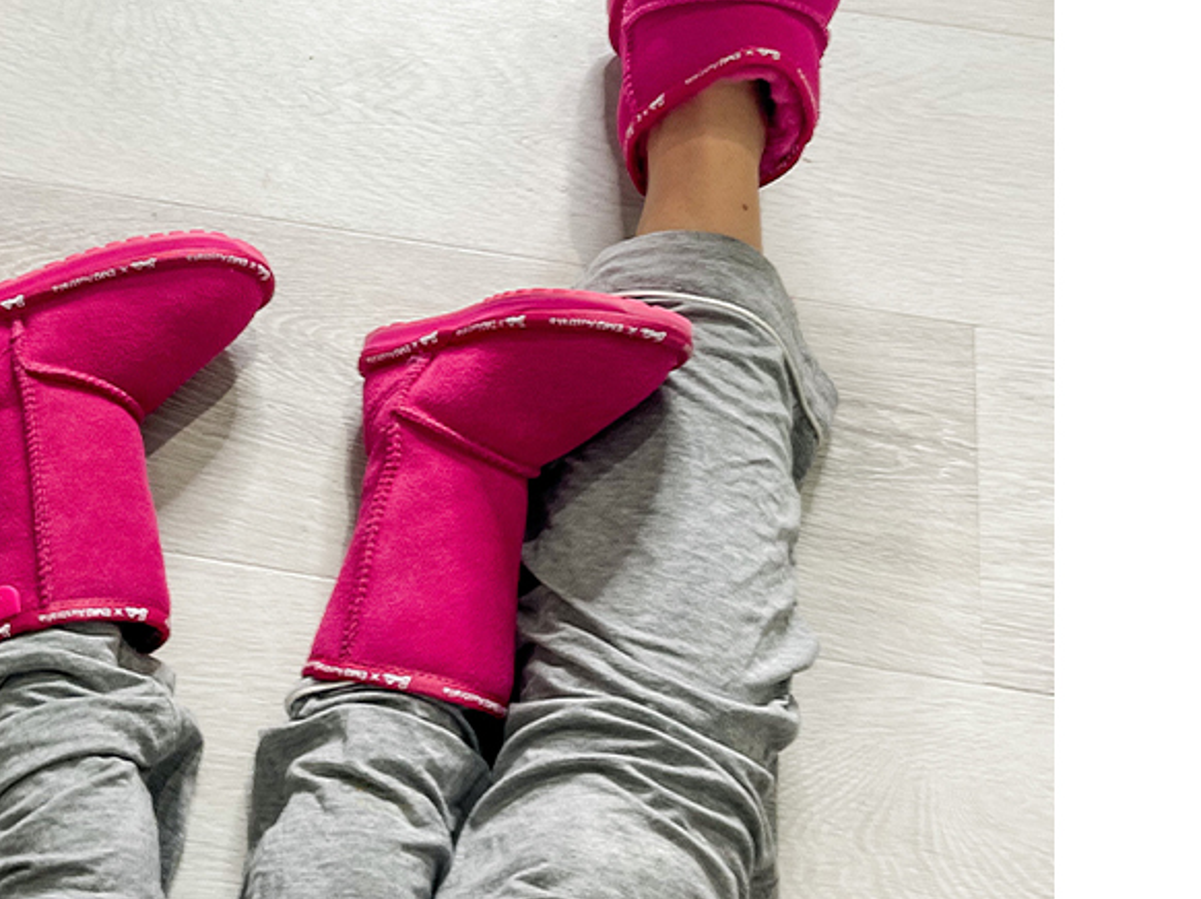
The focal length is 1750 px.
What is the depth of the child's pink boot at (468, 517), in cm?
80.7
